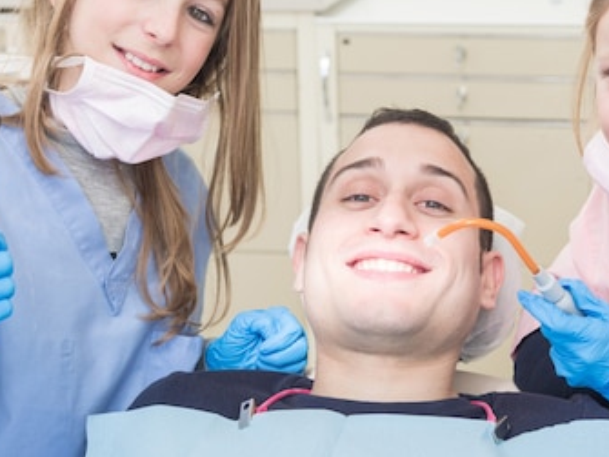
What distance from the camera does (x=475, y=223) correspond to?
1540 millimetres

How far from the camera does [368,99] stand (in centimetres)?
321

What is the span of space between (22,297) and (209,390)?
27 cm

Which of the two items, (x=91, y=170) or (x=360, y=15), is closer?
(x=91, y=170)

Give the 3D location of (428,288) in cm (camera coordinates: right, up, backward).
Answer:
(15, -7, -156)

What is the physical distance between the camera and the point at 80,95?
1.71m

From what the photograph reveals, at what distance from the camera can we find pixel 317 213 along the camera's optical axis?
1.73 metres

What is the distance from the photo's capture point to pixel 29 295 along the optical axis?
1650 mm

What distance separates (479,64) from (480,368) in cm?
75

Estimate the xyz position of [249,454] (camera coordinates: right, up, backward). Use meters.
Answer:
(-0.06, -0.24, -1.41)

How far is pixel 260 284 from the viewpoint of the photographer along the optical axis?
340 centimetres

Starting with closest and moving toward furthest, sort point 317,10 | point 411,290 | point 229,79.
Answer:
1. point 411,290
2. point 229,79
3. point 317,10

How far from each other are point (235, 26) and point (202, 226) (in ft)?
0.97

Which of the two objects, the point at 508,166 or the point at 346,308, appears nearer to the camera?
the point at 346,308

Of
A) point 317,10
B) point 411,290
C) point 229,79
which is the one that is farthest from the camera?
point 317,10

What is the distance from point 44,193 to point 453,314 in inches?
21.1

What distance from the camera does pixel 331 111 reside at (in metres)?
3.22

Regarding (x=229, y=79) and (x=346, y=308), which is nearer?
(x=346, y=308)

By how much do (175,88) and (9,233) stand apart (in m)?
0.31

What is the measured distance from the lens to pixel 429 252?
1.59 metres

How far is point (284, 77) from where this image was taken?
10.6 ft

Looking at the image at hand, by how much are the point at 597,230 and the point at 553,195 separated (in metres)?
1.44

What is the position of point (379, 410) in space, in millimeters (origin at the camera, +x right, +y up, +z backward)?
(85, -206, -1498)
